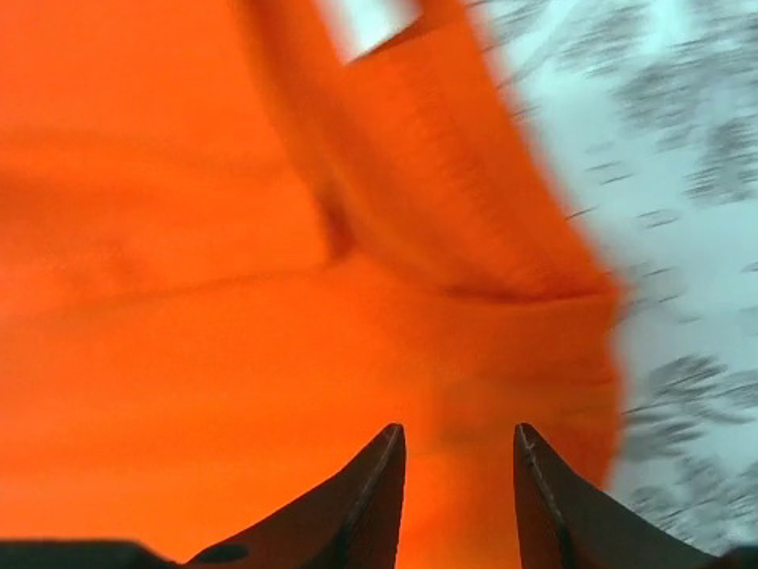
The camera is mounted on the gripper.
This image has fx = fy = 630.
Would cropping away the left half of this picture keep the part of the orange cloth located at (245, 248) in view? no
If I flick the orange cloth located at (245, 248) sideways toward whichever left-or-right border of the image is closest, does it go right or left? left
